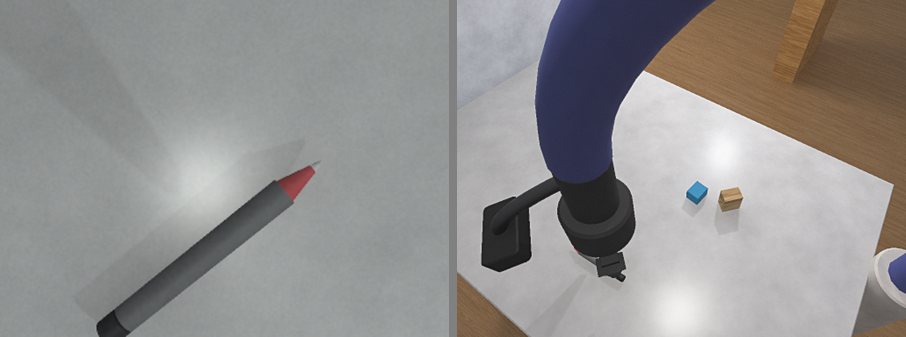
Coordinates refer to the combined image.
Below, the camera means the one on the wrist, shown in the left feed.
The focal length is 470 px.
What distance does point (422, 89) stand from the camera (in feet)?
0.54

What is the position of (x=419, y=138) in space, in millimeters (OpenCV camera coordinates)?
(63, -10, 166)

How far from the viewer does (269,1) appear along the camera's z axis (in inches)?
6.01

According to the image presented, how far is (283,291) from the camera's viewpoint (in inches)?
6.73

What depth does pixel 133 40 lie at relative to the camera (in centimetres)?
15.0

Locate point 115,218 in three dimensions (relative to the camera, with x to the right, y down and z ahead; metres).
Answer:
(-0.037, 0.017, 0.159)

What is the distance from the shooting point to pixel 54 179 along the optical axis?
0.15m

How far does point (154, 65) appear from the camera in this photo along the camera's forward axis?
0.498 ft

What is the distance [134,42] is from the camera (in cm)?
15.0

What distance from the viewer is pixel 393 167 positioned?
6.57 inches

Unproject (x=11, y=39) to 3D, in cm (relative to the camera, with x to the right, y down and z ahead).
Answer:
(-6.8, -4.1, 14.5)

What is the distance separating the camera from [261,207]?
154 mm
